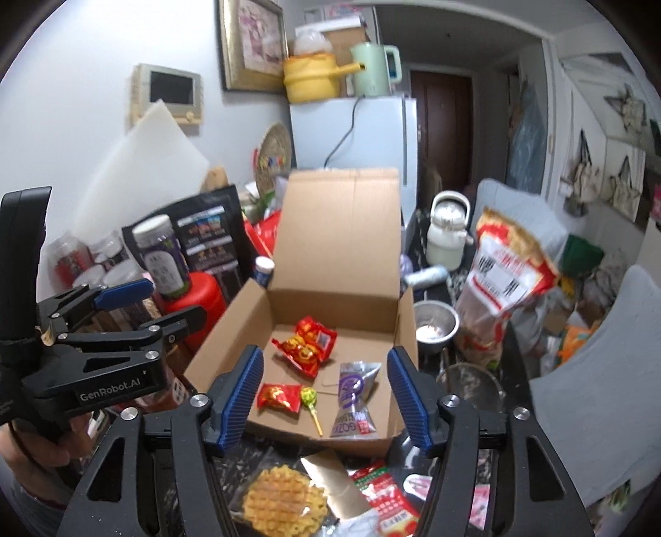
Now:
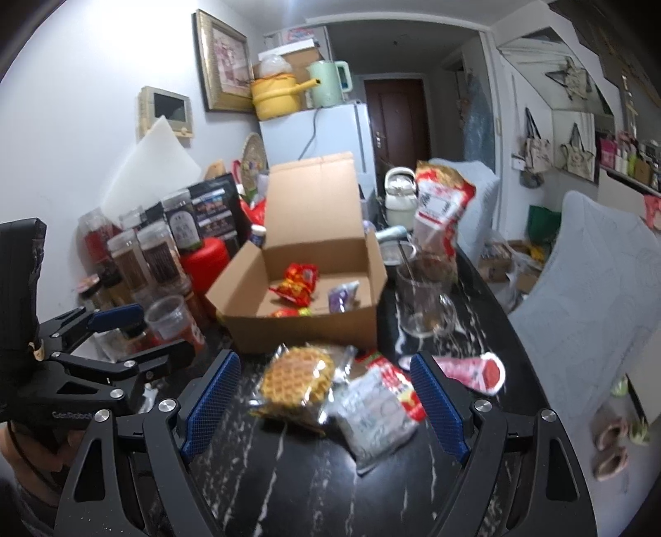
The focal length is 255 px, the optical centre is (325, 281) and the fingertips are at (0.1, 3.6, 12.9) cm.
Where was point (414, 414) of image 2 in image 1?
out of view
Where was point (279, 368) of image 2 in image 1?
[264, 491]
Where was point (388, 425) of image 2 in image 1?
out of view
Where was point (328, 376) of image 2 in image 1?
[317, 518]
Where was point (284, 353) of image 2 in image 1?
[271, 470]
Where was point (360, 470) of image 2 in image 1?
out of view
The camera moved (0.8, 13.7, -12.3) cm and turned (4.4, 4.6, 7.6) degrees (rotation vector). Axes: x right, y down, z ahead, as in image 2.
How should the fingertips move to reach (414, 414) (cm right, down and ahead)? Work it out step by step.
Match in image 1: out of view, so can't triangulate
Estimated depth ≈ 26.9 cm
Right of the camera ≈ 10.9 cm
Down from the camera ≈ 16.2 cm
From the fingertips = (right, down, depth) − fingertips = (10.9, 16.2, 26.9) − (0.1, 3.6, 12.9) = (10.8, 12.6, 14.0) cm
Is that point where the fingertips would close? no
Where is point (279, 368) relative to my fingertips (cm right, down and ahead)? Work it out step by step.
Match in image 1: (264, 491)
Lens distortion: too large to triangulate
Estimated depth ≈ 29.4 cm
Right of the camera ≈ -5.6 cm
Down from the camera ≈ 10.6 cm
From the fingertips = (right, down, depth) − fingertips = (-5.6, 10.6, 29.4) − (0.1, 3.6, 12.9) = (-5.7, 7.0, 16.5) cm
Is that point where the fingertips would close? no
